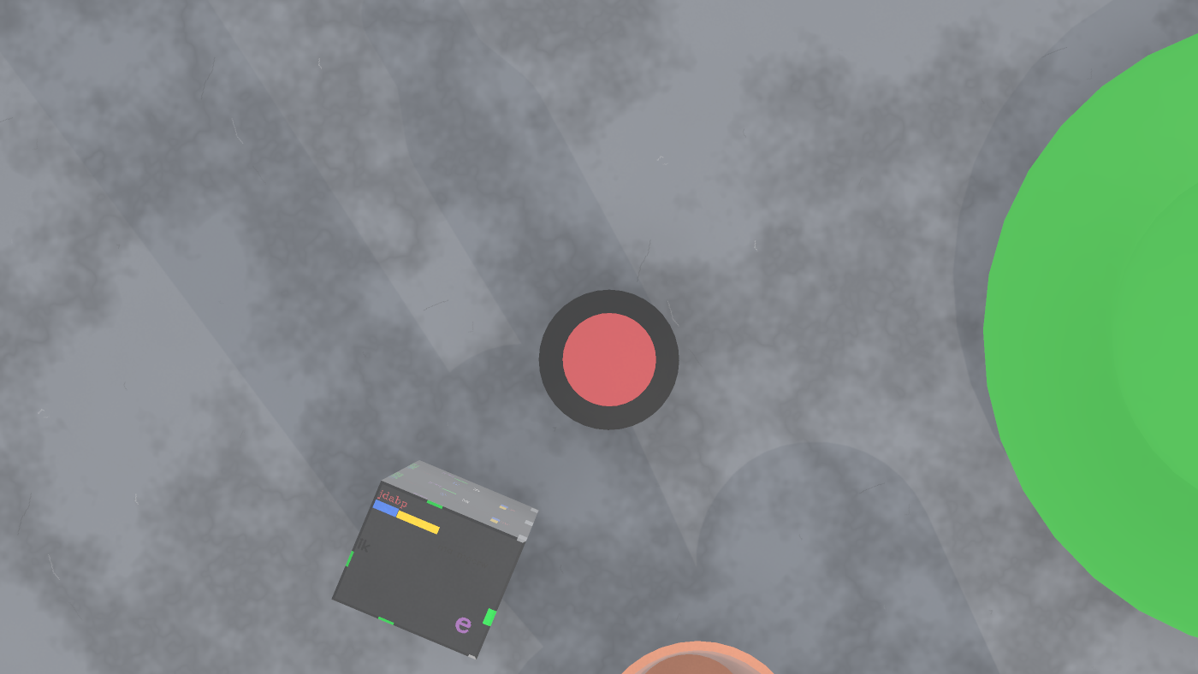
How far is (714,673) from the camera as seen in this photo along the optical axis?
1042 millimetres

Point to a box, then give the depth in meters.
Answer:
(435, 556), 0.861 meters

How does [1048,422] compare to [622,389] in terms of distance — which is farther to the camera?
[1048,422]

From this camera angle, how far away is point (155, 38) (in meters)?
1.048

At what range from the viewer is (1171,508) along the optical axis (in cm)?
103.9

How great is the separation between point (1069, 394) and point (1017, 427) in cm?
2.4

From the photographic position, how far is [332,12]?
1049 mm

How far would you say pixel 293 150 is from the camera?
104.8 centimetres

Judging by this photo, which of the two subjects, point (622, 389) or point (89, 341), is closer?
point (622, 389)

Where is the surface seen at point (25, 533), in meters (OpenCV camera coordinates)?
(-0.205, 0.070, 1.047)

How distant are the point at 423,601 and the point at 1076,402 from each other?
11.32 inches

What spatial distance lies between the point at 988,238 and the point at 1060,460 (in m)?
0.084

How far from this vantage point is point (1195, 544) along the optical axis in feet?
3.400

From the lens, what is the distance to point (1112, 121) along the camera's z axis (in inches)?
40.61

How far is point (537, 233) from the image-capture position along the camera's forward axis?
1.048 m

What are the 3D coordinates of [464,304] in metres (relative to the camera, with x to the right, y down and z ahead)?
(-0.048, -0.012, 1.048)

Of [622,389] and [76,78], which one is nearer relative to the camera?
[622,389]

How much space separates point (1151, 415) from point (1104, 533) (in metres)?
0.047
